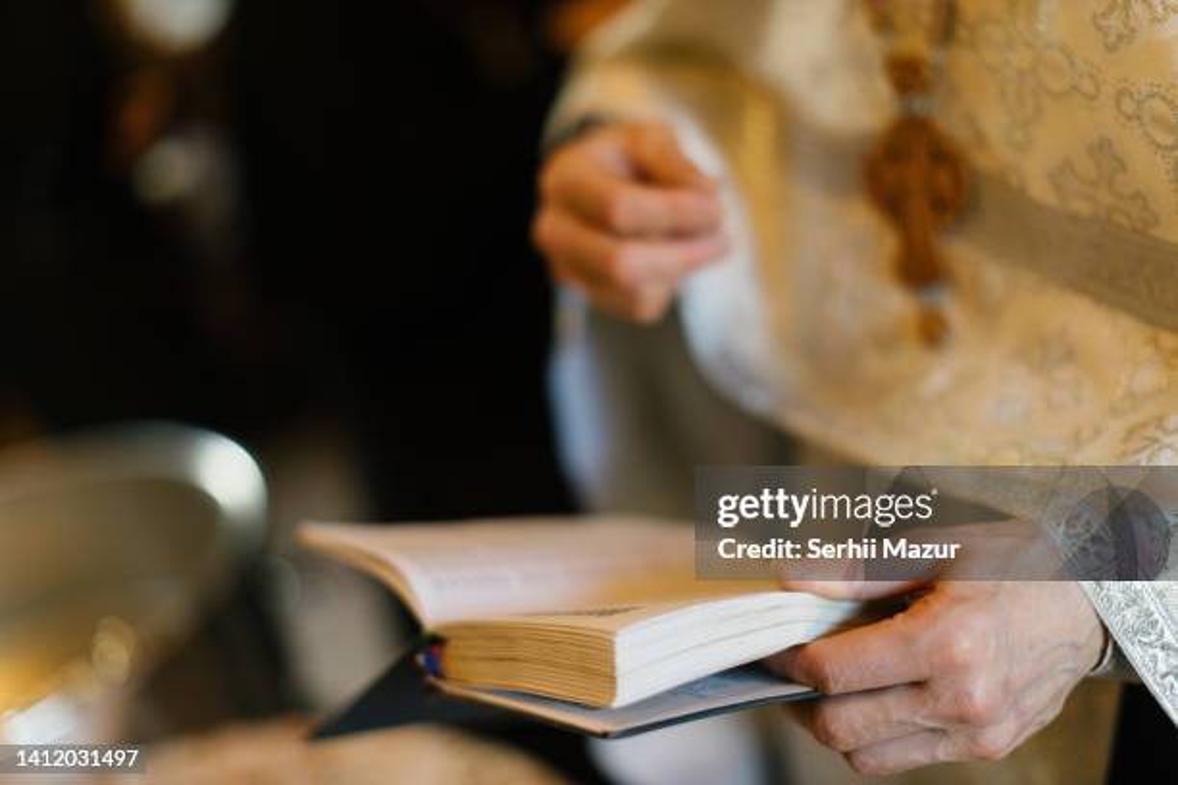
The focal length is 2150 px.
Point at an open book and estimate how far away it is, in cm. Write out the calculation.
Pixel: (582, 614)
Opposite edges: (305, 541), (851, 622)
Span in the image = sqrt((851 - 305)^2 + (622 - 541)^2) = 552 px
Real span ≈ 18.5 cm
Distance from the camera = focal length * real span / span in the image = 2150 * 18.5 / 552 = 72.1 cm
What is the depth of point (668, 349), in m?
1.026
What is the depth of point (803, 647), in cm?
68.1
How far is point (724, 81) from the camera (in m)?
0.957
